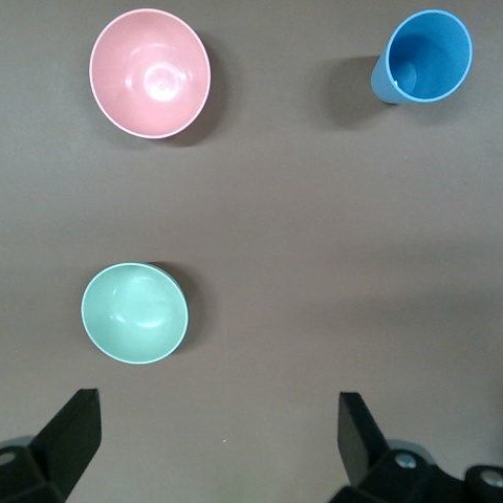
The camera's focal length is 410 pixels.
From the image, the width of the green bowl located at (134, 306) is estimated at 13.2 cm.
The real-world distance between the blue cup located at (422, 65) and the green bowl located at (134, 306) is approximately 46.9 cm.
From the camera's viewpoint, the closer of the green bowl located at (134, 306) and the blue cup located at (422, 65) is the blue cup.
